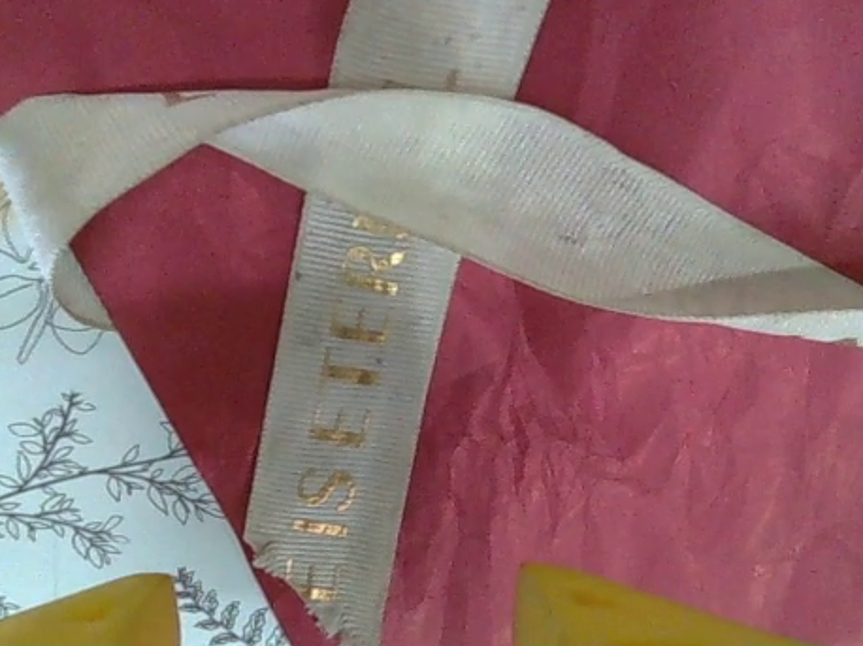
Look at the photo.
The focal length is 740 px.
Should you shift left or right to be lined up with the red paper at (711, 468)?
right

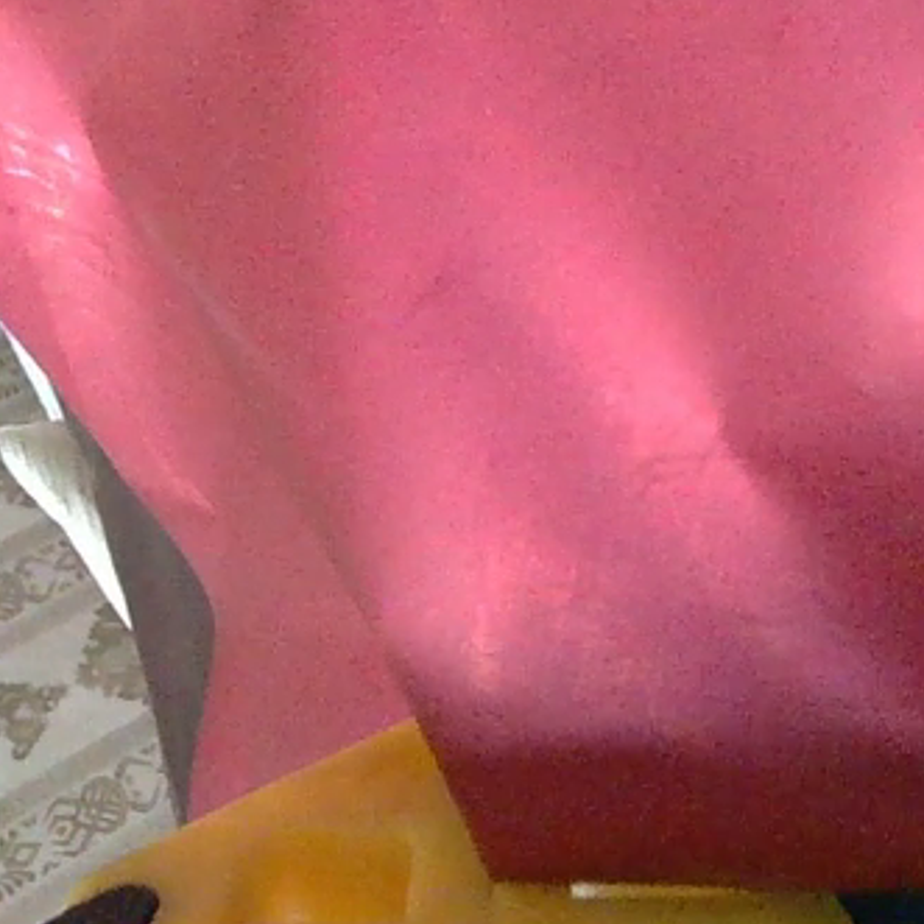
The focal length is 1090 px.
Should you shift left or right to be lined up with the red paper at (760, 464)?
right

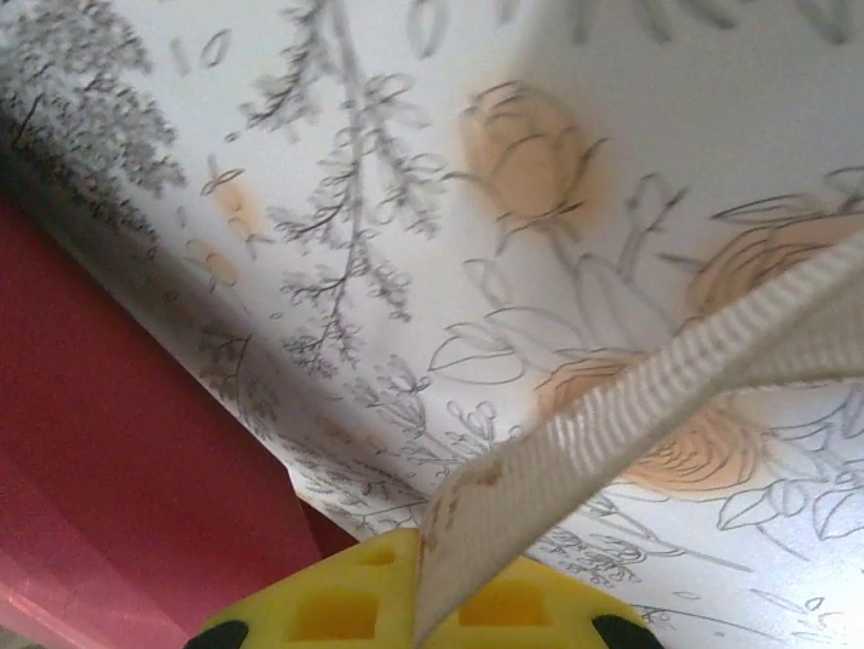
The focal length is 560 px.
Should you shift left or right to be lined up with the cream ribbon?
right

